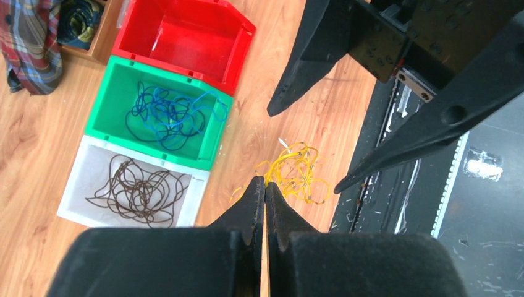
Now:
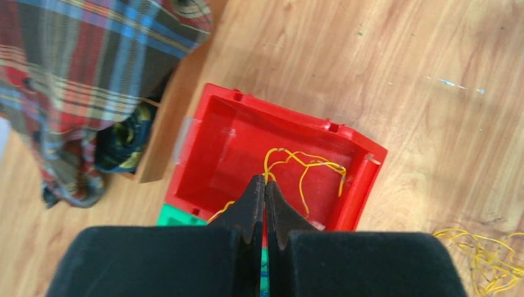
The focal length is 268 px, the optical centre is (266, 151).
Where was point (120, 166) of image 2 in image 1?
[78, 38]
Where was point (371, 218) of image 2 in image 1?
[253, 78]
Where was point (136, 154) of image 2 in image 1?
[90, 29]
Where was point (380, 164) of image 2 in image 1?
[251, 35]
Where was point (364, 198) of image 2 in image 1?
[243, 54]
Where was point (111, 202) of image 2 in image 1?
[67, 88]
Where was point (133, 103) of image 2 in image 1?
out of view
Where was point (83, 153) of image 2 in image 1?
[49, 25]
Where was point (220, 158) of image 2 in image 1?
[153, 47]
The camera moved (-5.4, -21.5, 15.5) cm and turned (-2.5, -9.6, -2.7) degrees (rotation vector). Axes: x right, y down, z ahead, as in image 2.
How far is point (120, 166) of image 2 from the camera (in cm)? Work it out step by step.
Match in image 1: (78, 38)
Lens distortion: small
With the camera's turn undone = (78, 38) rotated by (2.5, 9.6, 2.7) degrees = (141, 28)
Parallax in y = 28 - 166 = -138 px
Pixels from centre = 28 - 151 = -123 px
Depth = (focal length * move down - pixels from centre * move ahead) / parallax = (268 * (-21.5) - (-123) * 15.5) / (-138) = (-5762 - (-1906.5)) / (-138) = -3855.5 / (-138) = 27.9 cm
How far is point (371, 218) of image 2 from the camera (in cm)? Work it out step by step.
Match in image 1: (253, 78)
Lens distortion: small
With the camera's turn undone = (253, 78) rotated by (2.5, 9.6, 2.7) degrees = (302, 65)
Parallax in y = 65 - 218 = -153 px
Pixels from centre = 65 - 151 = -86 px
Depth = (focal length * move down - pixels from centre * move ahead) / parallax = (268 * (-21.5) - (-86) * 15.5) / (-153) = (-5762 - (-1333)) / (-153) = -4429 / (-153) = 28.9 cm
